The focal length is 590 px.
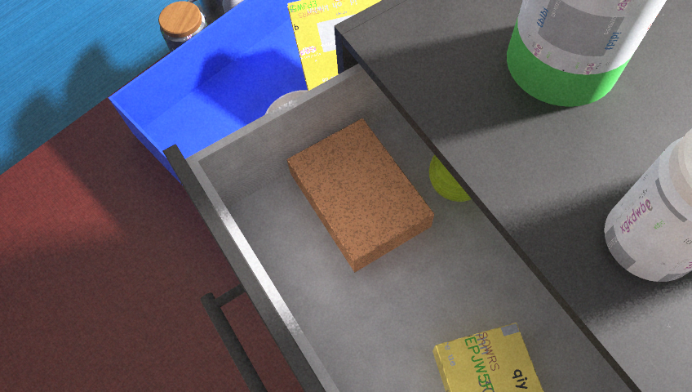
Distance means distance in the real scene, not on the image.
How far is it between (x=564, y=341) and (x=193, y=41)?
2.756 feet

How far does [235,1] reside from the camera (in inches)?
44.15

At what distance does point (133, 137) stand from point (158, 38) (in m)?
0.555

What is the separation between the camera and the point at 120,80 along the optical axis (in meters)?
1.576

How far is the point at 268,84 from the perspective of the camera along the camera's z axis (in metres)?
1.165

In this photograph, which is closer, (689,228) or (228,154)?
(689,228)

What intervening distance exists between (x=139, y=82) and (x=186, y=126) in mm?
125

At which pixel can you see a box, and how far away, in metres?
(360,193), 0.544 metres

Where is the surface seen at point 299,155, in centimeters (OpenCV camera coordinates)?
(-4.5, -3.9, 56.4)

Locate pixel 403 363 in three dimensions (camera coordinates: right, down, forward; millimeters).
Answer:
(50, 145, 508)

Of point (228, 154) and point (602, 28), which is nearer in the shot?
point (602, 28)

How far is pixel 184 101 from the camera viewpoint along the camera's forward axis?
1156mm

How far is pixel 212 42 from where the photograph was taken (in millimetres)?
1113

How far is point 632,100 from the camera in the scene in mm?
454

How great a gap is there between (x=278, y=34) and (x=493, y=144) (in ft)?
2.847

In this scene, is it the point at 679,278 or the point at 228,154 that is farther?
the point at 228,154

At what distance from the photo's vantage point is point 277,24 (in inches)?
47.96

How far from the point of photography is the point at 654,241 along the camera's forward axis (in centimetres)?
34.8
